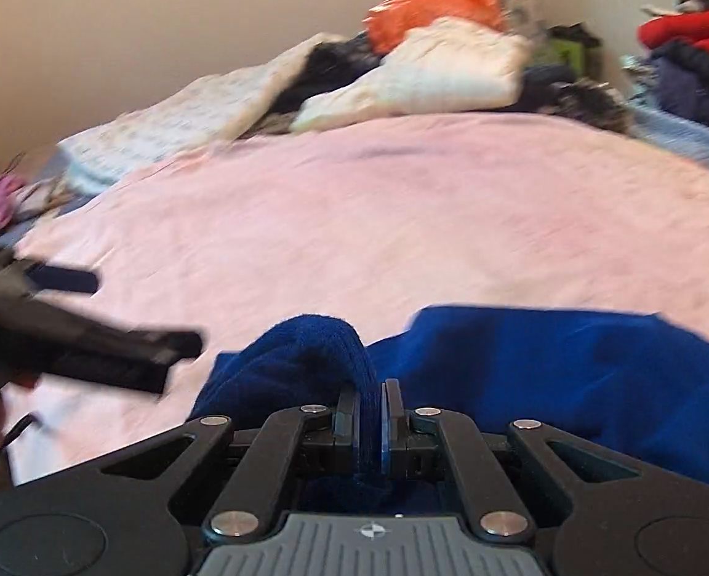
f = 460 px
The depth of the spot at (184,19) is 177 centimetres.
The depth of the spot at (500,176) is 61 centimetres.
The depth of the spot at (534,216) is 51 centimetres.
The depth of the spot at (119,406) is 33 centimetres.
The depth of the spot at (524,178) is 60 centimetres.
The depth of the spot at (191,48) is 185 centimetres.
